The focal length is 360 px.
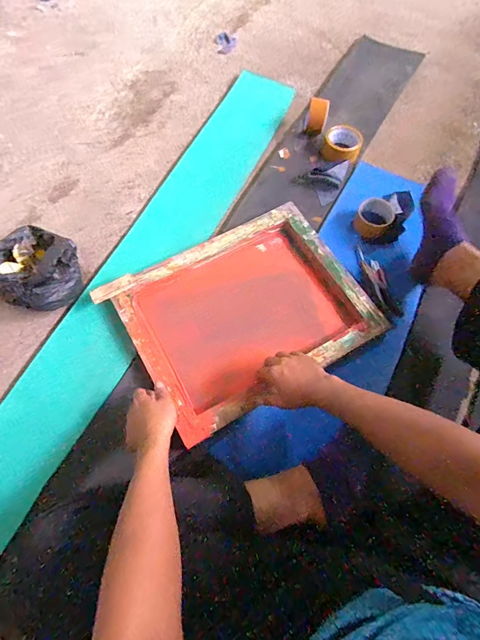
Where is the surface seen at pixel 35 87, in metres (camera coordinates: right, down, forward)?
(-0.567, -0.643, 0.997)

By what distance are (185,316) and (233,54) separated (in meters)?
0.882

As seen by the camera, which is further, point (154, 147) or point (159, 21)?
point (159, 21)

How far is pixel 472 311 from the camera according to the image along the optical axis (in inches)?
24.34

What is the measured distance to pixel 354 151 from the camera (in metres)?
0.883

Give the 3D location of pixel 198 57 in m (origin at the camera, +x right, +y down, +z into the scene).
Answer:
(-0.126, -0.791, 1.087)

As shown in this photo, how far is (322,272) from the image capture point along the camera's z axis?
783 millimetres

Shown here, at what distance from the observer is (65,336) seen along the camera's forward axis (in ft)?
2.398

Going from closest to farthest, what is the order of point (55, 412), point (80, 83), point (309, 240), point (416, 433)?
point (416, 433), point (55, 412), point (309, 240), point (80, 83)

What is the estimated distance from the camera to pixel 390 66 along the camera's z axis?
1.034 meters

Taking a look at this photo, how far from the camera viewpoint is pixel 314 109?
87.8 cm

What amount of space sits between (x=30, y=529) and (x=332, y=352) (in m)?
0.614

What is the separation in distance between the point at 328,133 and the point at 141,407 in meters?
0.788

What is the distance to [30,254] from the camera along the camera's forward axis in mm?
743

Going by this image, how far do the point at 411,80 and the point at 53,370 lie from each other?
120.1 centimetres

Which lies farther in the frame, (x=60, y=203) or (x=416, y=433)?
(x=60, y=203)

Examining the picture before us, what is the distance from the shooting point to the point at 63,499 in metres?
0.632

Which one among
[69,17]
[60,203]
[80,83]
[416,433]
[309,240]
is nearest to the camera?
[416,433]

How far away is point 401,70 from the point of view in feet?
3.373

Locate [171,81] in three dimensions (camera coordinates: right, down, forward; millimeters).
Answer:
(-195, -684, 1034)

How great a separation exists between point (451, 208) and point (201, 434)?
655 millimetres

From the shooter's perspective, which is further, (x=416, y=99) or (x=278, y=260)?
(x=416, y=99)

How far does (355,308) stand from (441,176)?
1.005 ft
